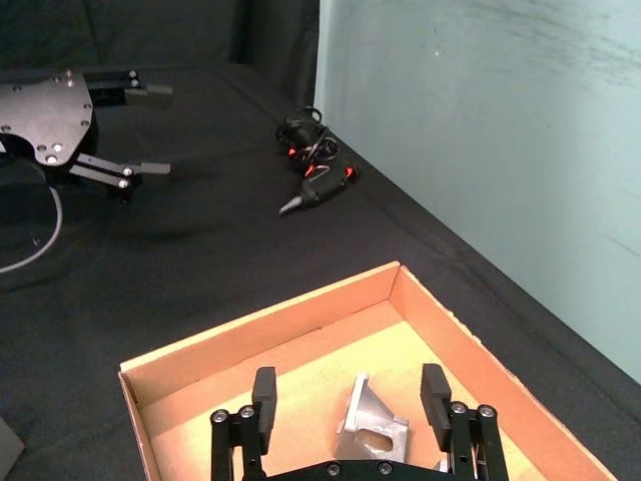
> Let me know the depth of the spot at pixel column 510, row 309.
0.335 m
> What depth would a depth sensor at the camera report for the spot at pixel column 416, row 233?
0.398 m
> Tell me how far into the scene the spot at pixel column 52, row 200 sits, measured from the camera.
0.362 m
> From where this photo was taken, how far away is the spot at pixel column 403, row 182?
0.862 m
